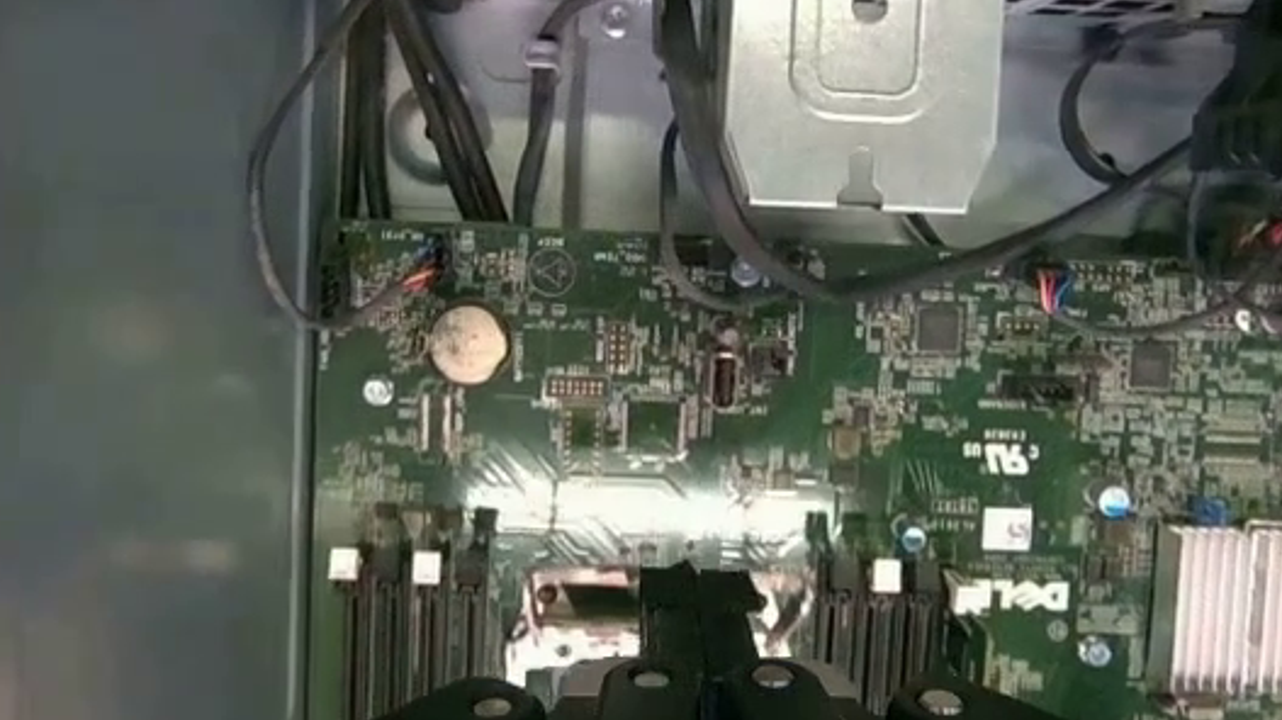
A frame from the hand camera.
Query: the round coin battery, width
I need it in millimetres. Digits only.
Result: 21
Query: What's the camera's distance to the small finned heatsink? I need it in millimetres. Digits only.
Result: 254
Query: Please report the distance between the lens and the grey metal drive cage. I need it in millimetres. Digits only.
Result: 174
